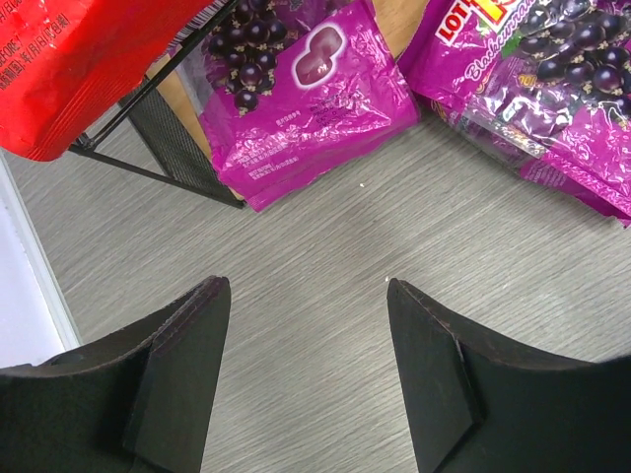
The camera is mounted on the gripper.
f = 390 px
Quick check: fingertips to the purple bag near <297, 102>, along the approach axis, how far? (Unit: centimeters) 13.1 centimeters more.
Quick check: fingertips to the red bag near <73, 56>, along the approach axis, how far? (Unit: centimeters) 3.5 centimeters more.
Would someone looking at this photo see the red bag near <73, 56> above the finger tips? Yes.
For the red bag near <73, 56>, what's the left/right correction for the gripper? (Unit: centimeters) 6.9 centimeters to the left, roughly.
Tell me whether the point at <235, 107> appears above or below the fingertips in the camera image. The point at <235, 107> appears above the fingertips in the camera image.
